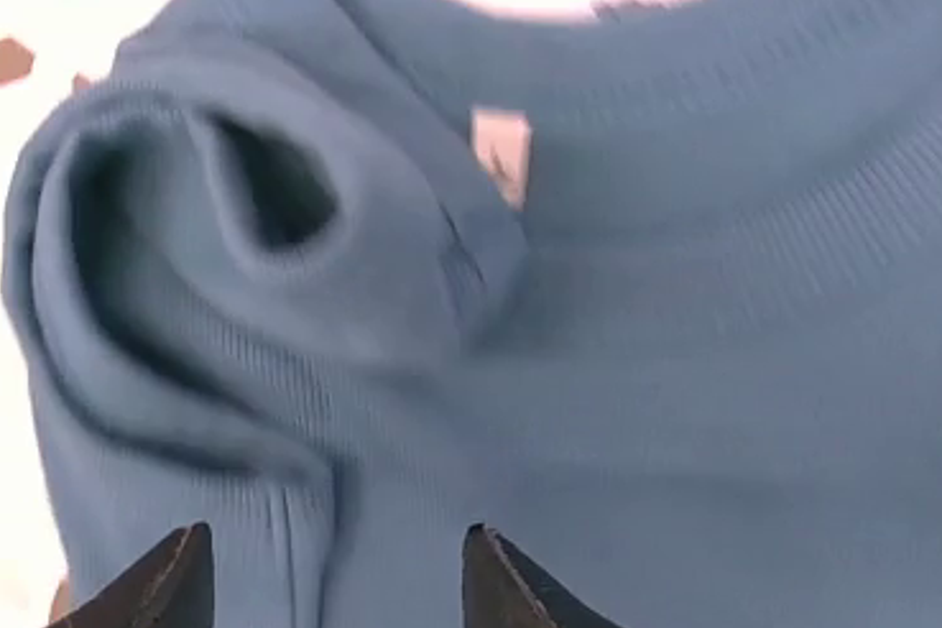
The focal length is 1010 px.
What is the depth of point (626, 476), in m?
0.20
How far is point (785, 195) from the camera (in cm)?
17.4
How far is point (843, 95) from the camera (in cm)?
16.7
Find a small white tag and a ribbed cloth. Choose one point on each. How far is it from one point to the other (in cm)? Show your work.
Small white tag: pixel (504, 134), depth: about 19.0 cm
Ribbed cloth: pixel (787, 376), depth: about 18.0 cm
Gap in the image plane: about 6.8 cm
Depth gap = 19.0 - 18.0 = 1.0 cm
Straight-line distance = sqrt(gap in the image plane^2 + depth gap^2) = sqrt(6.8^2 + 1.0^2) = 6.9 cm
